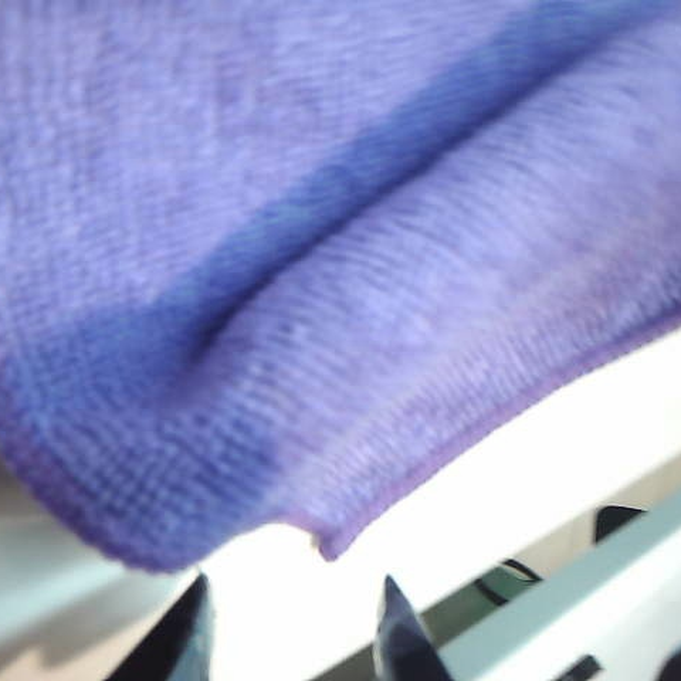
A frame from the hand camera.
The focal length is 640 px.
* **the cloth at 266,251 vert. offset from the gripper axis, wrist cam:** 4 centimetres up
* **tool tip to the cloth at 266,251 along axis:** 4 centimetres
